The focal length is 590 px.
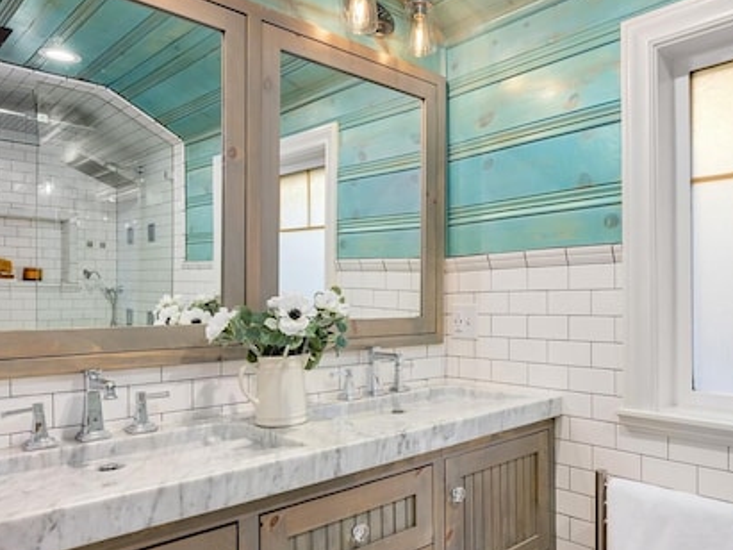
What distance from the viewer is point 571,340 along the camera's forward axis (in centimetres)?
186

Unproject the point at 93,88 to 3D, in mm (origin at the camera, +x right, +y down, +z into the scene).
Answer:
(-664, -459, 1595)

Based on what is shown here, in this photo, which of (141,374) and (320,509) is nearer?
(320,509)

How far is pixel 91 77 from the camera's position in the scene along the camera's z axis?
1.59m

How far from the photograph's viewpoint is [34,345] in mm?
1443

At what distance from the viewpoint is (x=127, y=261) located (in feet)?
5.28

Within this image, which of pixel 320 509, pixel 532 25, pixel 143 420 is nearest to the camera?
pixel 320 509

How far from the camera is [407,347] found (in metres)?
2.17

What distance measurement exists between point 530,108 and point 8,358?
164 cm

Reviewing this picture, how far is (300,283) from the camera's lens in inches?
75.6

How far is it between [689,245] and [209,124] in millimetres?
1428

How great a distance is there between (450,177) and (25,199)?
4.51ft

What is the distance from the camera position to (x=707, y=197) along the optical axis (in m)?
1.65

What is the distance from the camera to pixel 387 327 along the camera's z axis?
2108 mm

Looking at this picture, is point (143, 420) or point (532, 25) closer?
point (143, 420)

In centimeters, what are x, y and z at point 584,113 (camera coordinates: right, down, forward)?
(70, -52, 184)

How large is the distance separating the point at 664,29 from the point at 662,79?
14 cm

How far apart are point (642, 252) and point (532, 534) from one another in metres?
0.95

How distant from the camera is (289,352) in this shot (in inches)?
62.8

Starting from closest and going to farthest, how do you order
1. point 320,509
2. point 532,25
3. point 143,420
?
point 320,509 < point 143,420 < point 532,25

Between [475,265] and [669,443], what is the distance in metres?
0.91

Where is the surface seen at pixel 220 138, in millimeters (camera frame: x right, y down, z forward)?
(-396, -377, 1735)
